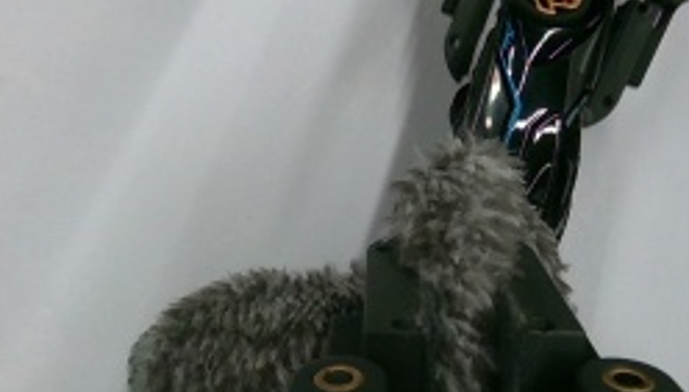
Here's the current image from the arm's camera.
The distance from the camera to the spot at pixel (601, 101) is 17.2 cm.
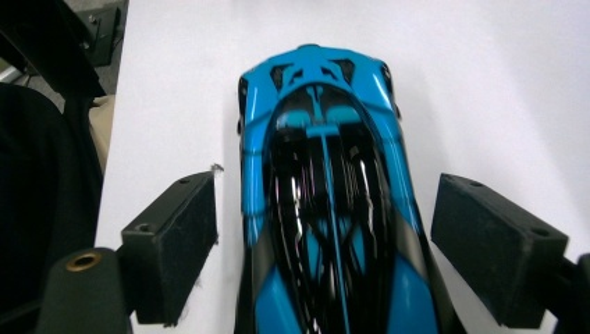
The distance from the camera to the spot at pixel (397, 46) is 16.7 cm.
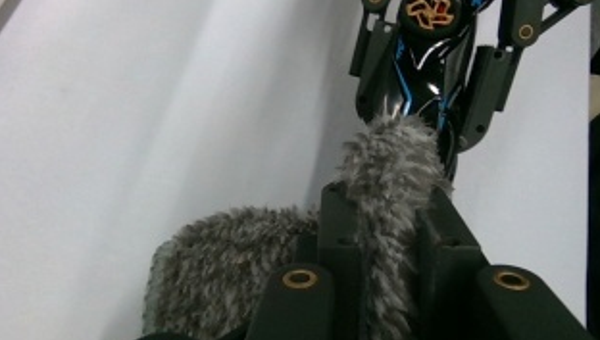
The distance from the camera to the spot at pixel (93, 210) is 19.0 cm.
